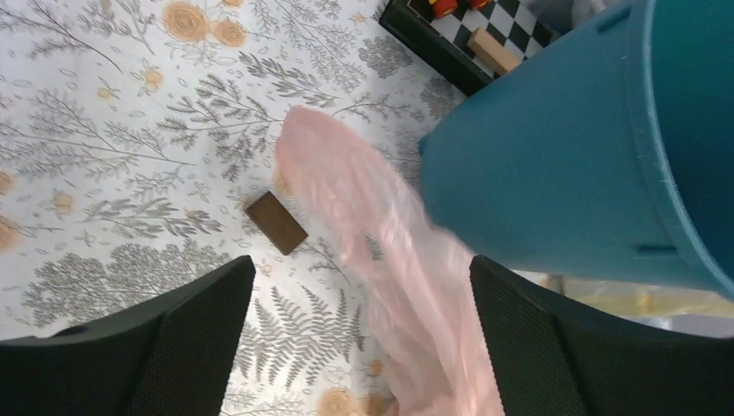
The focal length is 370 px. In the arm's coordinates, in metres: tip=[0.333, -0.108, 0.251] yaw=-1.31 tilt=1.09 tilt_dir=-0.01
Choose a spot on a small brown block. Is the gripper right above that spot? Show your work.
Small brown block: pixel (273, 220)
Where the gripper would land: (254, 263)
Gap right in the image ≈ 0.014 m
Gap up in the image ≈ 0.041 m
Image right, in the arm's axes = (cos(yaw), sin(yaw)) = (cos(-1.31), sin(-1.31)) = (0.258, -0.966)
Image up, in the arm's axes = (-sin(yaw), cos(yaw)) = (0.966, 0.258)
Move = gap right × image right + gap up × image up = 0.014 × (0.258, -0.966) + 0.041 × (0.966, 0.258) = (0.043, -0.003) m
New position = tip + move = (0.333, -0.108) + (0.043, -0.003) = (0.376, -0.111) m
Length of the move = √(0.043² + (-0.003)²) = 0.043 m
Lined up (within 0.02 m)? 0.043 ≥ 0.02, so no
